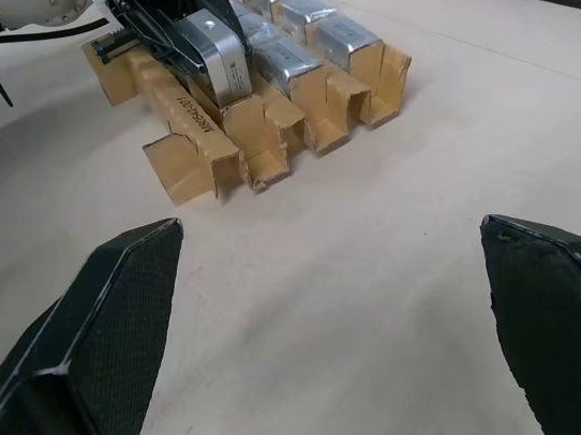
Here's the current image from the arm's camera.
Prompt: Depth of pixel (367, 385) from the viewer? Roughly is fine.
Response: 0.18m

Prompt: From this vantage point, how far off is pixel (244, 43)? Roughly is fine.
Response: 0.23m

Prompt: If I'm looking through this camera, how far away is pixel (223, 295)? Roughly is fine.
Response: 0.21m

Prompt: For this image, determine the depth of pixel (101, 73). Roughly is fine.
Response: 0.29m

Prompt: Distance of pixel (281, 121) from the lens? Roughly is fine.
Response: 0.24m

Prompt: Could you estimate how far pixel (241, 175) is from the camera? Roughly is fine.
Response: 0.24m

